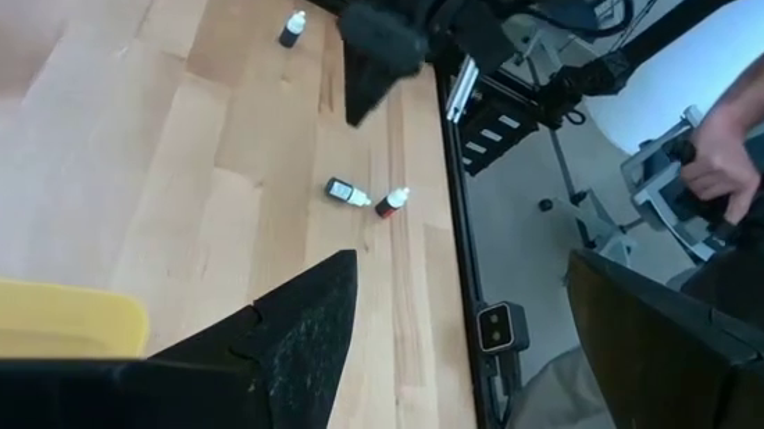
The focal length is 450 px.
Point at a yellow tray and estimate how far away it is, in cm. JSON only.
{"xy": [35, 320], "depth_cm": 28.0}
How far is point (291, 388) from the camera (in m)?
0.06
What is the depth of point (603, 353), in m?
0.09
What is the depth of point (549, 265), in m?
2.02
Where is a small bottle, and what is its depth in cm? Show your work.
Position in the image: (341, 190)
Edge pixels: (326, 184), (370, 203)
Apparent size = sqrt((370 - 326)^2 + (203 - 184)^2) = 48 px
Real size: about 5.3 cm
Depth = focal length * real size / apparent size = 450 * 5.3 / 48 = 49.7 cm
